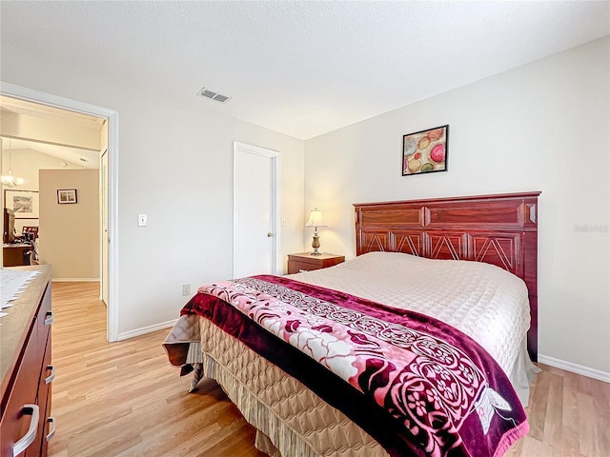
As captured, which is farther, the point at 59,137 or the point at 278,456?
the point at 59,137

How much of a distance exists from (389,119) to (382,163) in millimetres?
478

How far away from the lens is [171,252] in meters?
2.82

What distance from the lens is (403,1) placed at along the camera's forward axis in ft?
5.19

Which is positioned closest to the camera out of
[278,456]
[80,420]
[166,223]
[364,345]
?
[364,345]

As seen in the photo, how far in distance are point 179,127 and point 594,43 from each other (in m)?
3.46

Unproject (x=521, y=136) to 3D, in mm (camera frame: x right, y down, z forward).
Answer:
(1746, -740, 2205)

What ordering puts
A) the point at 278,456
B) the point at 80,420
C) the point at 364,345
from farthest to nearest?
1. the point at 80,420
2. the point at 278,456
3. the point at 364,345

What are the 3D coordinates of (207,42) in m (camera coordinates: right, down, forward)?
(-0.69, -1.32, 1.93)

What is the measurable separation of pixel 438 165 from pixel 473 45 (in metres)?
0.99

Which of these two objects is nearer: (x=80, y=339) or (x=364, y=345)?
(x=364, y=345)

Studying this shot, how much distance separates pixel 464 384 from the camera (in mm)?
819

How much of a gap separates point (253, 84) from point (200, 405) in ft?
8.31

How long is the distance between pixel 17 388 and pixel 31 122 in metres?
4.16

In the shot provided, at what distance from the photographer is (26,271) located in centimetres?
136

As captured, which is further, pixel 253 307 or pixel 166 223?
pixel 166 223

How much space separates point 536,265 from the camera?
82.1 inches

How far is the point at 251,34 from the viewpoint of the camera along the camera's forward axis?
1.86m

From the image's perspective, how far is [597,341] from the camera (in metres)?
1.91

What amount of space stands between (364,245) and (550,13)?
2.27 metres

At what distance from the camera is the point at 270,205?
377 centimetres

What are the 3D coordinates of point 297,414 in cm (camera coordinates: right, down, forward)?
(-3, 74, 109)

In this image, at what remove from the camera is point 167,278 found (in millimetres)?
2793
